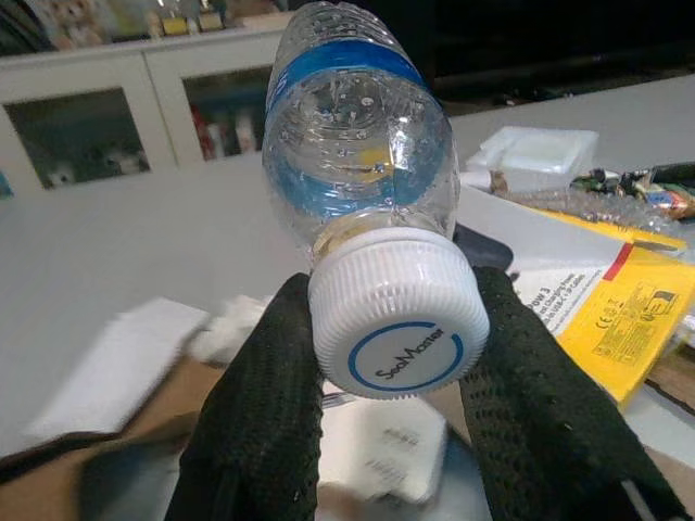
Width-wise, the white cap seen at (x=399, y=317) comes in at 2.7 cm.
